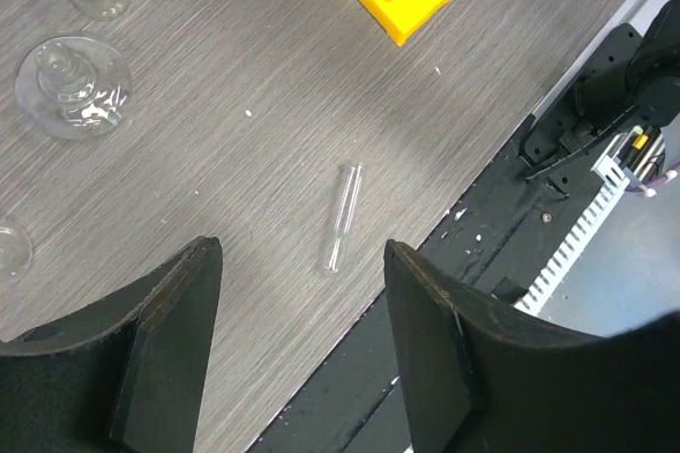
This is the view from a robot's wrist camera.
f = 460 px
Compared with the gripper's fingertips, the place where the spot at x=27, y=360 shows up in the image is lower.
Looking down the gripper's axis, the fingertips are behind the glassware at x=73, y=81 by 16.5 centimetres.
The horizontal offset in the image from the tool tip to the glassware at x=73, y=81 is 15.2 centimetres left.
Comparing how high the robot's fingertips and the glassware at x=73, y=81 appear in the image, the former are lower.
